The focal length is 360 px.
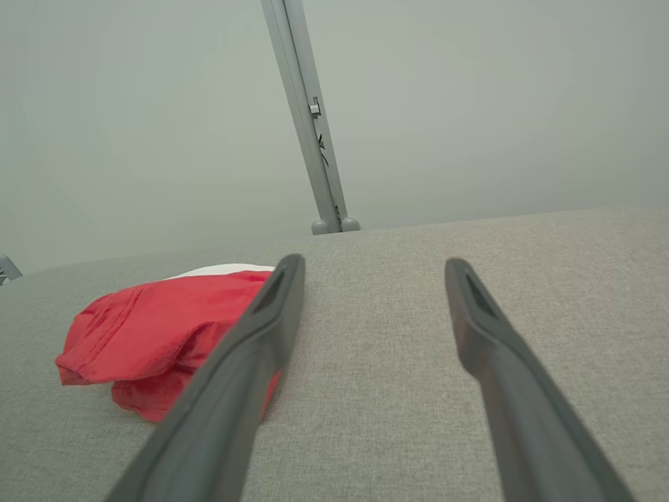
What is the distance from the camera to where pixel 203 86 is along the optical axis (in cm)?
70.6

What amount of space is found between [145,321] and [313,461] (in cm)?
16.3

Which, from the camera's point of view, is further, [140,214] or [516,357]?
[140,214]

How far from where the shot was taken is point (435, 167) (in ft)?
2.265

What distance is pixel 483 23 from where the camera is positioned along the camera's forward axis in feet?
1.780

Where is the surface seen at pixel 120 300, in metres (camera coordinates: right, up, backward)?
(-0.177, -0.041, -0.318)

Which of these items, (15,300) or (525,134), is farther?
(525,134)

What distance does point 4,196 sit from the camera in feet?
3.185

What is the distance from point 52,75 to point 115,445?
805mm

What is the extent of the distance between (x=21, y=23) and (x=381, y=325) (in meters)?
0.909

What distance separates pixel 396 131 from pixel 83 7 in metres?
0.612

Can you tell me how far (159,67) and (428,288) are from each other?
67.6cm

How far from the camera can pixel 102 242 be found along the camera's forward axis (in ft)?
3.245

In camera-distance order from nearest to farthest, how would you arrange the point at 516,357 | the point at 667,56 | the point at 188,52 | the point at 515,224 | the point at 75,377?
the point at 516,357
the point at 75,377
the point at 515,224
the point at 667,56
the point at 188,52

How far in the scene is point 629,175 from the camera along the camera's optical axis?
0.605 metres

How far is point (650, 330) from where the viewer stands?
240 millimetres

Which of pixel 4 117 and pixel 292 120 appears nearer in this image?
pixel 292 120

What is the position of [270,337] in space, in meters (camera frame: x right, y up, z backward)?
(-0.014, -0.019, -0.082)

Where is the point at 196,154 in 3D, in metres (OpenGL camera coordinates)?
(-0.288, 0.204, -0.788)

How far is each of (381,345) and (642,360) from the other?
0.189 m

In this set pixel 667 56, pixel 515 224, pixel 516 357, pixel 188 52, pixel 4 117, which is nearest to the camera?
pixel 516 357

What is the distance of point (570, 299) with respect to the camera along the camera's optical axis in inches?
11.19

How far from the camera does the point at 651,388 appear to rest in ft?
0.672
